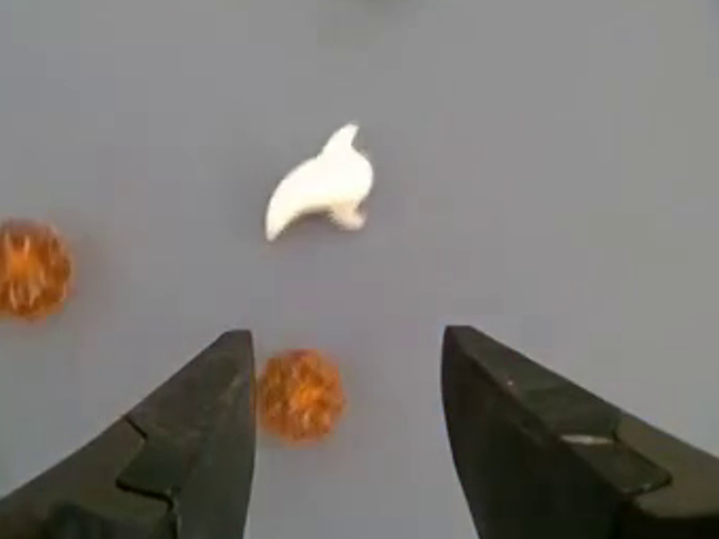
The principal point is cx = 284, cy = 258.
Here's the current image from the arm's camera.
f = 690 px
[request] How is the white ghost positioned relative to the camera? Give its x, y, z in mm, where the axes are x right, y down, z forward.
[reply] (12, -17, 180)
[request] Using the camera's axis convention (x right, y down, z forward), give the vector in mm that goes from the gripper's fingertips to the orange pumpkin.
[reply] (-5, 15, 60)
